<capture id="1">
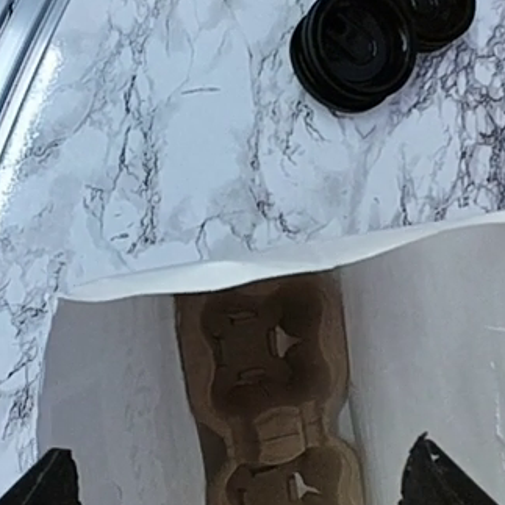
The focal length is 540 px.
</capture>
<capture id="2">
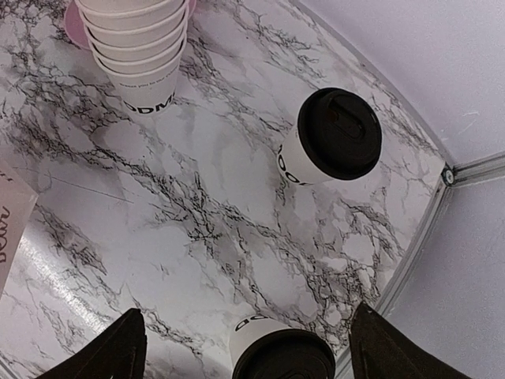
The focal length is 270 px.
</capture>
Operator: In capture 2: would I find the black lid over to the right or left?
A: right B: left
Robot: A: right
